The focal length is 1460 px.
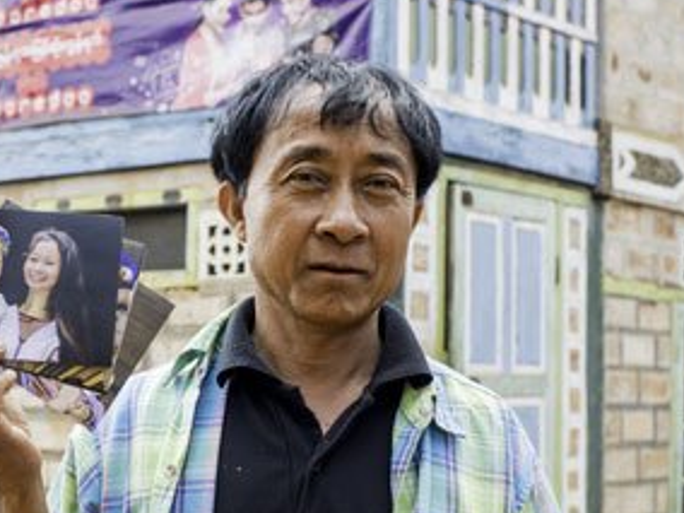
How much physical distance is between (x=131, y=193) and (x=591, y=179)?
250 cm

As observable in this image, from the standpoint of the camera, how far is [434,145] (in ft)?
6.75

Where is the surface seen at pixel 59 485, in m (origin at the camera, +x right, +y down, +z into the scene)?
(-0.39, 0.32, 1.97)

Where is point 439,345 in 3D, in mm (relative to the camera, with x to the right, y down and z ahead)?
(451, 419, 6901)

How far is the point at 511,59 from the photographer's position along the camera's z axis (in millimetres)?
7385

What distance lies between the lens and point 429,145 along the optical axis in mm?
2038

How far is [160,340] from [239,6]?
1.64 m

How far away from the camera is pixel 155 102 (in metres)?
7.09

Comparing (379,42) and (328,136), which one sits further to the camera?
(379,42)

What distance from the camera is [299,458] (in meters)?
1.87

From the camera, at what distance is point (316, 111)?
197 centimetres

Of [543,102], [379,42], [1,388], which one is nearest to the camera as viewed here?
[1,388]

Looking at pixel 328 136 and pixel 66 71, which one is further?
pixel 66 71

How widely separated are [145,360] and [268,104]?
5201mm

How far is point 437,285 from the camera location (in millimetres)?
6906

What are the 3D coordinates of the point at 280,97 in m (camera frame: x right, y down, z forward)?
(-0.09, -0.22, 2.02)

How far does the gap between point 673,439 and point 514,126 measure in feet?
7.77

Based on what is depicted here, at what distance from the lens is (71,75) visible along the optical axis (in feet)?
24.4

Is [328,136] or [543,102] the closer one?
[328,136]

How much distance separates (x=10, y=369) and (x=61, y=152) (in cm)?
567

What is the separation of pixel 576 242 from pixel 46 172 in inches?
111

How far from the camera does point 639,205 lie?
849cm

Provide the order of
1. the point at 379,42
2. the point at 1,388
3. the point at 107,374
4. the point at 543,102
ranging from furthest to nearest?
1. the point at 543,102
2. the point at 379,42
3. the point at 107,374
4. the point at 1,388
